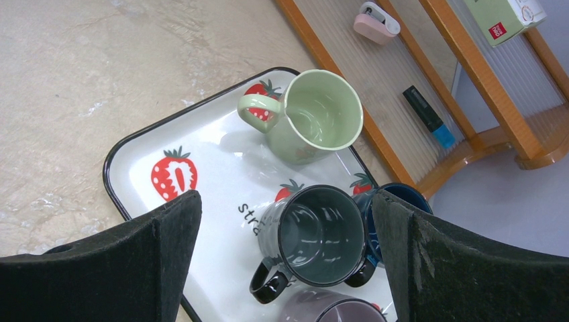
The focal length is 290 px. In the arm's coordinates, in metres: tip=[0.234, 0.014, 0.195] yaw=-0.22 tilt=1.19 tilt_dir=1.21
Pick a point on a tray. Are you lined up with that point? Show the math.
Tray: at (202, 140)
Where the gripper would land if lowered straight down: (233, 222)
Error right in the image ≈ -0.041 m
Error up in the image ≈ 0.090 m
Image right, in the arm's axes = (cos(yaw), sin(yaw)) = (cos(-0.22), sin(-0.22)) = (0.976, -0.218)
Image up, in the arm's axes = (-sin(yaw), cos(yaw)) = (0.218, 0.976)
Move = error right × image right + error up × image up = -0.041 × (0.976, -0.218) + 0.090 × (0.218, 0.976) = (-0.020, 0.097) m
New position = tip + move = (0.234, 0.014) + (-0.020, 0.097) = (0.214, 0.111) m
Distance to move = √((-0.020)² + 0.097²) = 0.099 m
Lined up (within 0.02 m)? 0.099 ≥ 0.02, so no
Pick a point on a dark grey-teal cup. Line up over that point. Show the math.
Dark grey-teal cup: at (311, 236)
Where the gripper would land if lowered straight down: (233, 222)
Error right in the image ≈ 0.090 m
Error up in the image ≈ -0.015 m
Image right, in the arm's axes = (cos(yaw), sin(yaw)) = (cos(-0.22), sin(-0.22)) = (0.976, -0.218)
Image up, in the arm's axes = (-sin(yaw), cos(yaw)) = (0.218, 0.976)
Move = error right × image right + error up × image up = 0.090 × (0.976, -0.218) + (-0.015) × (0.218, 0.976) = (0.085, -0.034) m
New position = tip + move = (0.234, 0.014) + (0.085, -0.034) = (0.319, -0.020) m
Distance to move = √(0.085² + (-0.034)²) = 0.092 m
Already lined up (within 0.02 m)? 0.092 ≥ 0.02, so no
